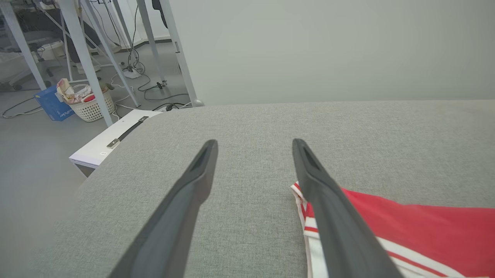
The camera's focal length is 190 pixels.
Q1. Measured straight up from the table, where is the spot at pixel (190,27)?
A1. 124 millimetres

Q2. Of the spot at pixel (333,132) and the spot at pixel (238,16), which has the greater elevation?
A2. the spot at pixel (238,16)

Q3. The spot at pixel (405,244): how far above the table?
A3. 18 millimetres

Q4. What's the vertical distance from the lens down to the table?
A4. 217 millimetres

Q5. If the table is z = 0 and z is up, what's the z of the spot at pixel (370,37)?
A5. 56 millimetres

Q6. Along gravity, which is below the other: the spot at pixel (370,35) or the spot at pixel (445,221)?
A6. the spot at pixel (445,221)

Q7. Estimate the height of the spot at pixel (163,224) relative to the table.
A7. 161 millimetres

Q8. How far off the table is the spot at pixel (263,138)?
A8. 0 millimetres

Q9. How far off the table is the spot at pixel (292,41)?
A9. 60 millimetres

